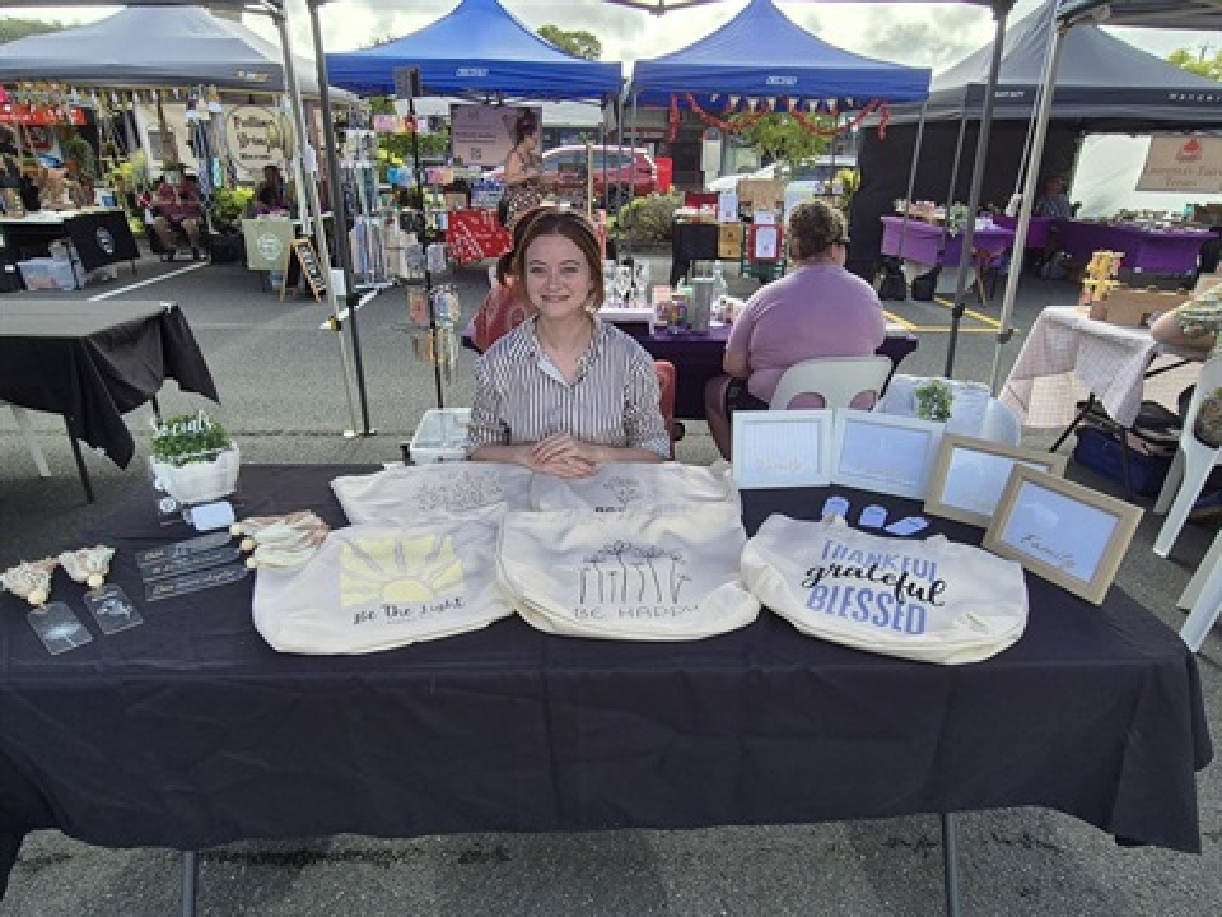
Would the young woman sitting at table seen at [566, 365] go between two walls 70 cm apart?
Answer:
Yes.
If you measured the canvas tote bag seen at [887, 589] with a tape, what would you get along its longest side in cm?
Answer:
40
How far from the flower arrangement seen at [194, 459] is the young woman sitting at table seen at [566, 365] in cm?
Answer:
74
